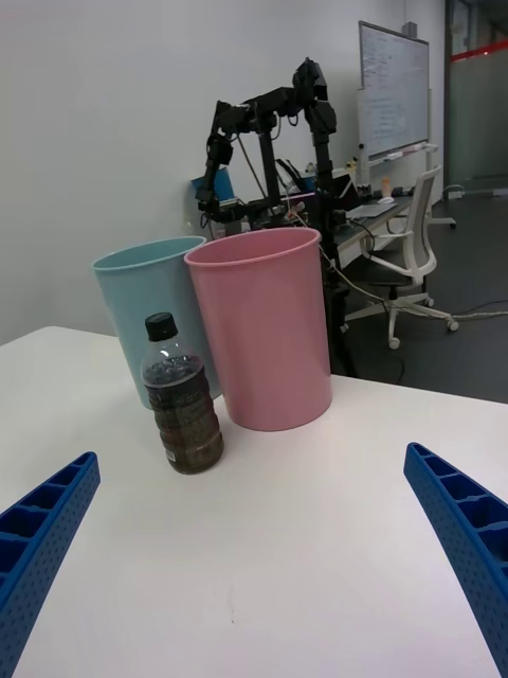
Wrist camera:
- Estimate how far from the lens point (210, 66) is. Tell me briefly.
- Somewhere near 2.13 metres.
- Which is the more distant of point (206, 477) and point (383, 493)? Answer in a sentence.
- That's point (206, 477).
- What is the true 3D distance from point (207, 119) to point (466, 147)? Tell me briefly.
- Estimated: 5.25 metres.
